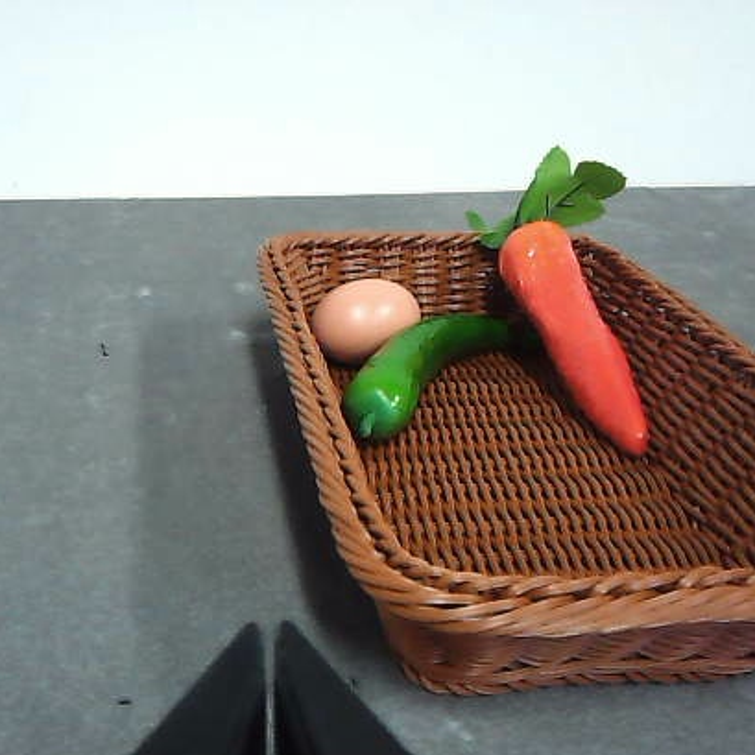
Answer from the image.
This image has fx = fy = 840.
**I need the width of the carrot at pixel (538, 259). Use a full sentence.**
The width of the carrot at pixel (538, 259) is 3.0 cm.

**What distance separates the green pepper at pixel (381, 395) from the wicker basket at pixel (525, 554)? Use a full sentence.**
Going straight from the green pepper at pixel (381, 395) to the wicker basket at pixel (525, 554) covers 8.9 cm.

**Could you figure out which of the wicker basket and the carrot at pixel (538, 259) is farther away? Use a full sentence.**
Ranking the wicker basket and the carrot at pixel (538, 259) by depth, the farther comes out as the carrot.

